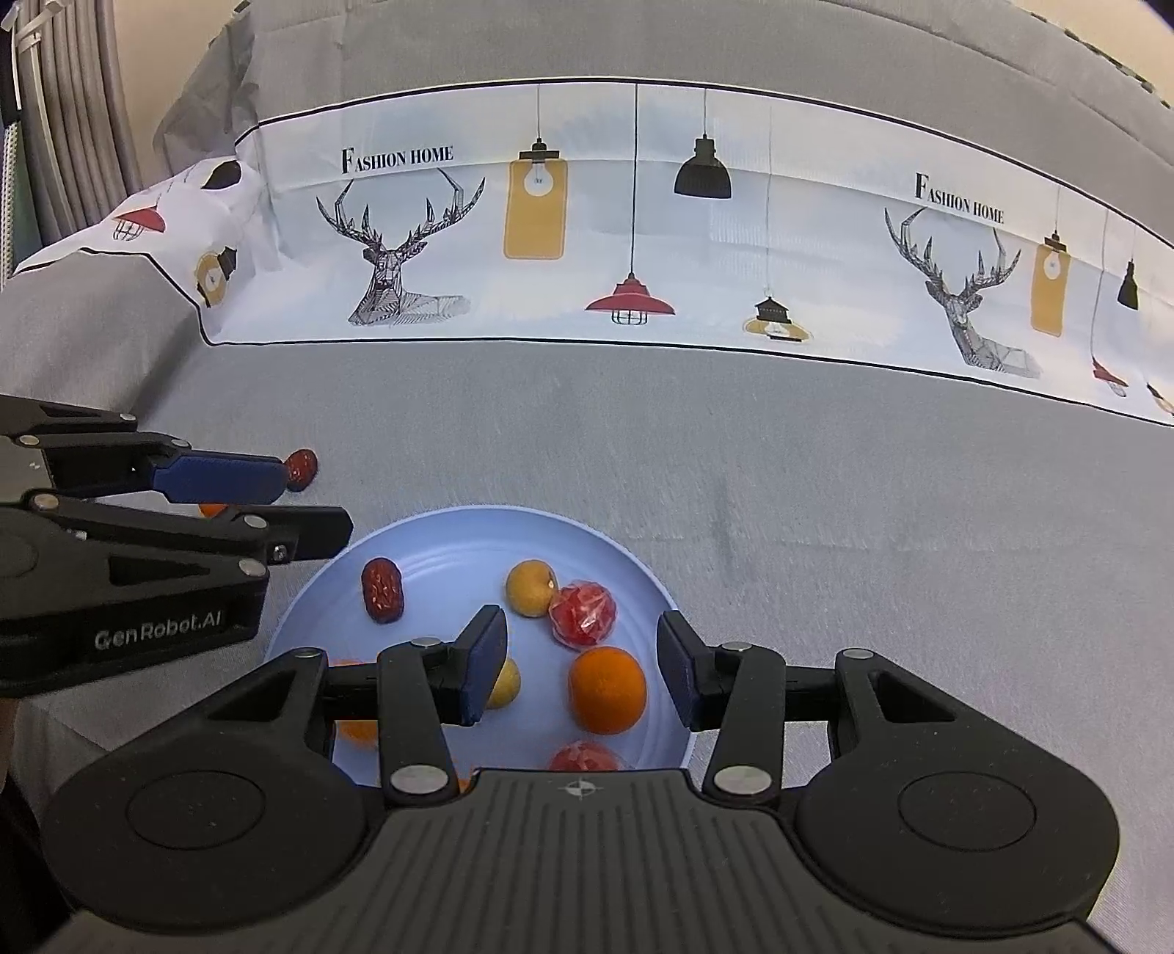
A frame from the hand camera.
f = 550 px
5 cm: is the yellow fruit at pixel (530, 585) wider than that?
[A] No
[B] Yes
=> A
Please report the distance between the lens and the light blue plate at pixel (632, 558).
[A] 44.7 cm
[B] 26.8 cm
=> B
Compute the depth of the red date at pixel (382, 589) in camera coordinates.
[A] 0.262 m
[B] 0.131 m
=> A
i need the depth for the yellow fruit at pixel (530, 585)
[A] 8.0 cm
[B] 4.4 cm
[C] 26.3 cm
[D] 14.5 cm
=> C
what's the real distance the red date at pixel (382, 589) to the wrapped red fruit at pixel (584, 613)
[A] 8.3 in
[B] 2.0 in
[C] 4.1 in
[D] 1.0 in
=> C
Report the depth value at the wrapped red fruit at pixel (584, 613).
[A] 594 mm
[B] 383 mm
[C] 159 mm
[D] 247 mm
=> D
